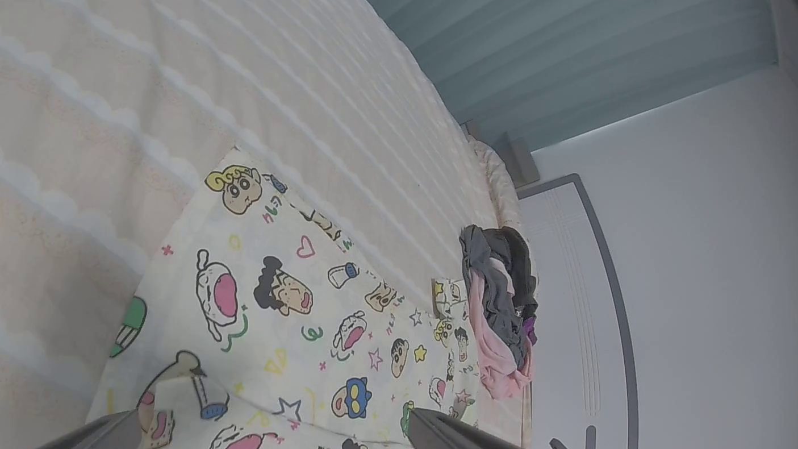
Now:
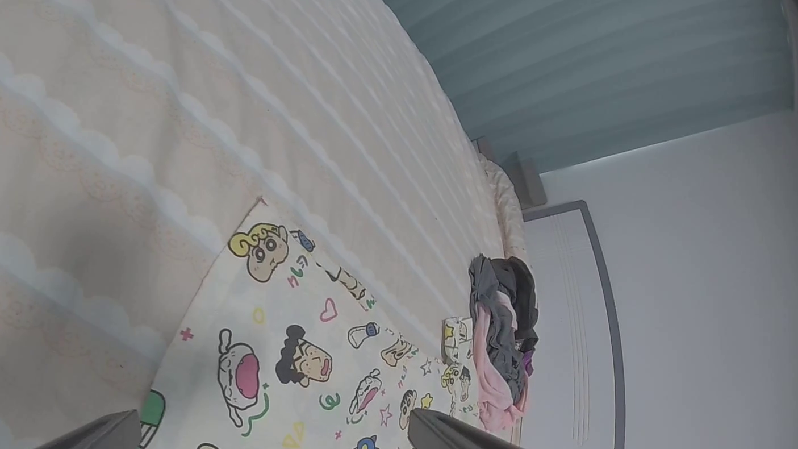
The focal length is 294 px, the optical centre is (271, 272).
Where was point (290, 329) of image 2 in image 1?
[267, 260]
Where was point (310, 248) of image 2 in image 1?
[283, 190]
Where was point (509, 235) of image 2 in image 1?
[502, 210]
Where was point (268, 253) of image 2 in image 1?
[242, 190]
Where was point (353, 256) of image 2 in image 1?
[329, 205]
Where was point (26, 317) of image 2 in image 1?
[30, 226]
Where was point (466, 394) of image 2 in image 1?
[464, 354]
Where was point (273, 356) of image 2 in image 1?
[251, 281]
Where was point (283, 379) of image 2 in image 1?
[262, 304]
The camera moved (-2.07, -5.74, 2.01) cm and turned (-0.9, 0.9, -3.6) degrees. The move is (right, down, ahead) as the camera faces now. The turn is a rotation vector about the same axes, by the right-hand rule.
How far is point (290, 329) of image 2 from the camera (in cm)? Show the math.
Same point in image 1: (267, 260)
Lens distortion: small
With the camera's turn undone = (267, 260) rotated by (0.9, -0.9, 3.6) degrees = (263, 255)
Parallax in y = 255 - 329 = -74 px
Pixels from centre = 255 - 272 = -17 px
Depth = (focal length · move down - pixels from centre · move ahead) / parallax = (294 · (-5.74) - (-17) · 2.01) / (-74) = (-1687.56 - (-34.17)) / (-74) = -1653.39 / (-74) = 22.3 cm
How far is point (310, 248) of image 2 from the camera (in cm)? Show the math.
Same point in image 1: (283, 190)
Lens distortion: small
With the camera's turn undone = (283, 190) rotated by (0.9, -0.9, 3.6) degrees = (284, 186)
Parallax in y = 186 - 248 = -62 px
Pixels from centre = 186 - 272 = -86 px
Depth = (focal length · move down - pixels from centre · move ahead) / parallax = (294 · (-5.74) - (-86) · 2.01) / (-62) = (-1687.56 - (-172.86)) / (-62) = -1514.7 / (-62) = 24.4 cm
